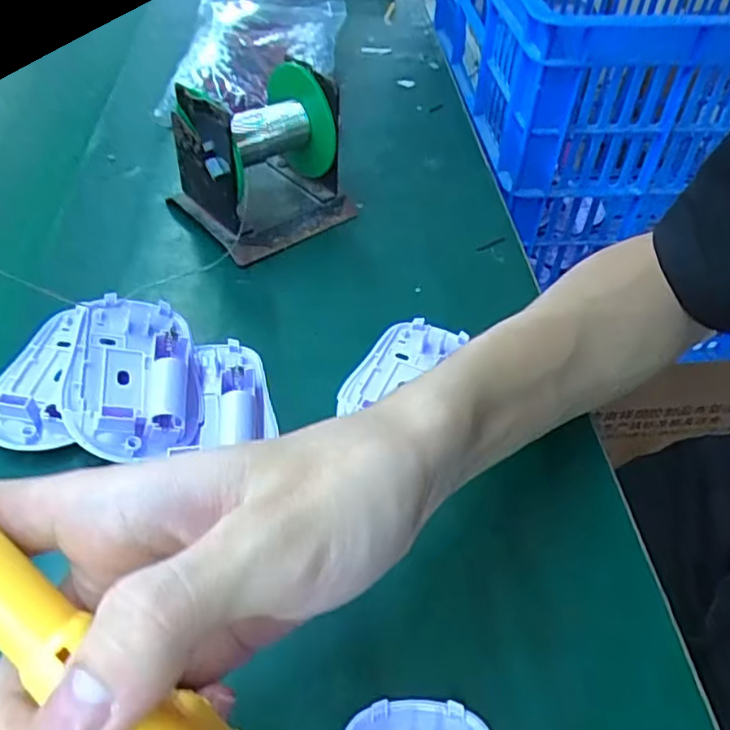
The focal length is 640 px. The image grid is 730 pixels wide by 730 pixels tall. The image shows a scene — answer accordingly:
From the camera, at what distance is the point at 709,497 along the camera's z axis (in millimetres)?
375

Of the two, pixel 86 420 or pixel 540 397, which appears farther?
pixel 86 420

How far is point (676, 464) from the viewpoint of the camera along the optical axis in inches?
15.94

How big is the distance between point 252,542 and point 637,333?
0.743ft

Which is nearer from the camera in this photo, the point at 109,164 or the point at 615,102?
the point at 109,164

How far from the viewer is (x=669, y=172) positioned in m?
0.591

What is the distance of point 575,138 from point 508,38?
0.120 m

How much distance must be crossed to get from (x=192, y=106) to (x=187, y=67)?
156mm

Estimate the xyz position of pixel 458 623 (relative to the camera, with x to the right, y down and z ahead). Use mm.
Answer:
(36, 100, 247)

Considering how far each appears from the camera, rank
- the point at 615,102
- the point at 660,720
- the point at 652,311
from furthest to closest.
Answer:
the point at 615,102 → the point at 652,311 → the point at 660,720

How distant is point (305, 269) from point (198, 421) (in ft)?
0.424

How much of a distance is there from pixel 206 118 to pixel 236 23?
0.207m

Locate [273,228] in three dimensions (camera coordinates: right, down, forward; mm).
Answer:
(-56, -85, 394)

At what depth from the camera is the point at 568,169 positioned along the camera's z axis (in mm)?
583

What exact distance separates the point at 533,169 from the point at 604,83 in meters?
0.090

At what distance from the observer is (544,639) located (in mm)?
249

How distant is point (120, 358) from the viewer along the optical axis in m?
0.306

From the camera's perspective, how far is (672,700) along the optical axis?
9.26 inches

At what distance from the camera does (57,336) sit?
0.331 meters

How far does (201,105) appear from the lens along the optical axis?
1.117 feet

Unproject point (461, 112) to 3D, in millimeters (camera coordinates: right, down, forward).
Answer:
(78, -204, 516)

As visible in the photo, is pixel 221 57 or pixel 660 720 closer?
pixel 660 720

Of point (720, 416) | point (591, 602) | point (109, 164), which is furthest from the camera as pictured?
point (720, 416)
